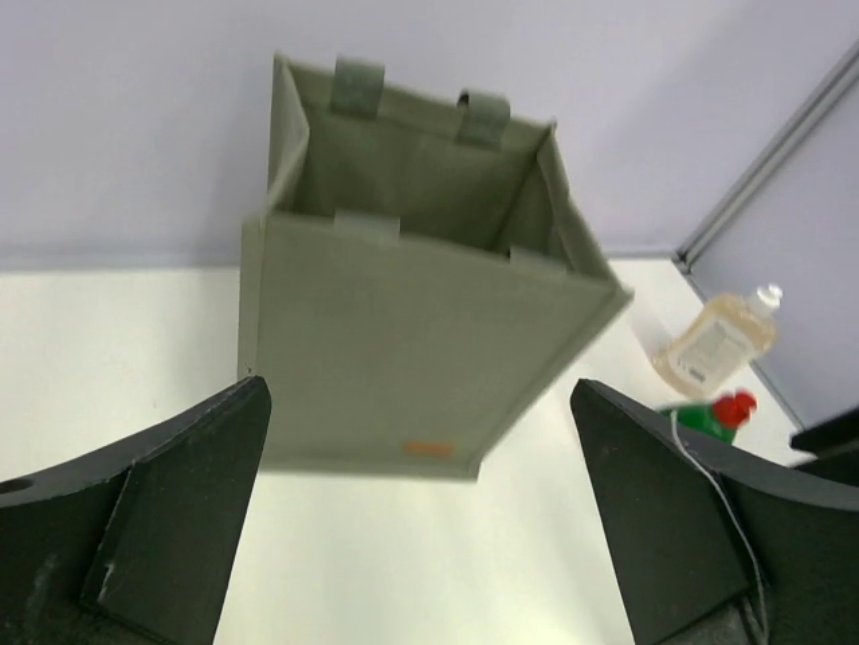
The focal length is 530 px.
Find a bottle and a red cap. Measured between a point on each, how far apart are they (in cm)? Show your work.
Bottle: pixel (732, 332), depth ≈ 65.2 cm
Red cap: pixel (732, 409), depth ≈ 46.0 cm
Difference in the image plane ≈ 12.9 cm
Depth difference = 65.2 - 46.0 = 19.2 cm
Total distance = √(difference in the image plane² + depth difference²) = √(12.9² + 19.2²) = 23.1 cm
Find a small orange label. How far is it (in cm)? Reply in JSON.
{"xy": [422, 449], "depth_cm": 51.9}
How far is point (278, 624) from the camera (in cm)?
42.9
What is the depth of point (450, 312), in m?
0.362
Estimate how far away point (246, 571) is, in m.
0.447
